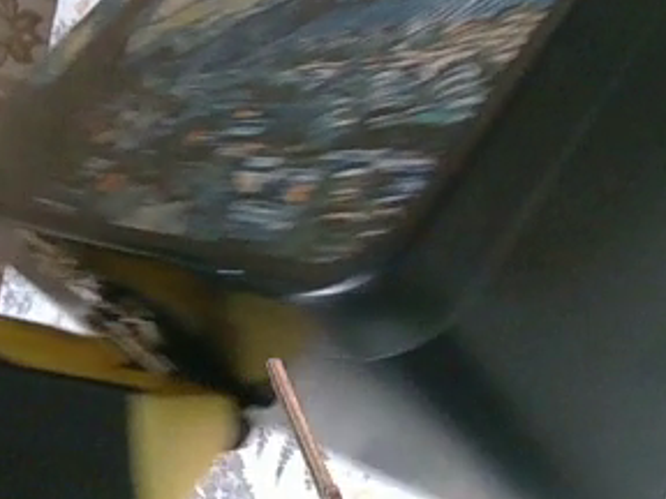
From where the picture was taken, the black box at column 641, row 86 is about 13 cm away.
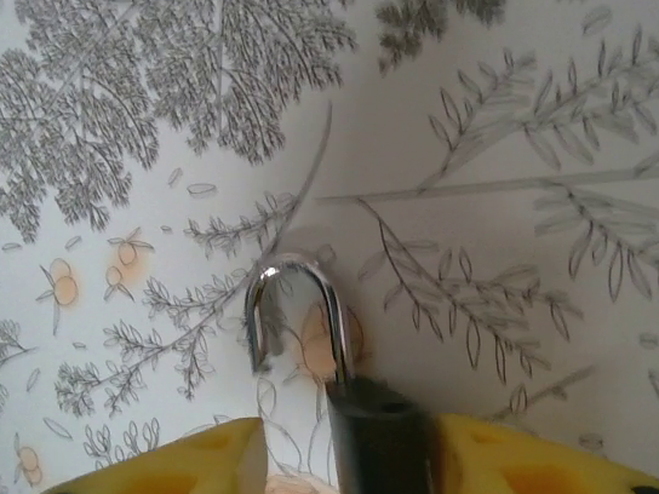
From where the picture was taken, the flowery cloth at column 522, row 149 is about 9 cm away.
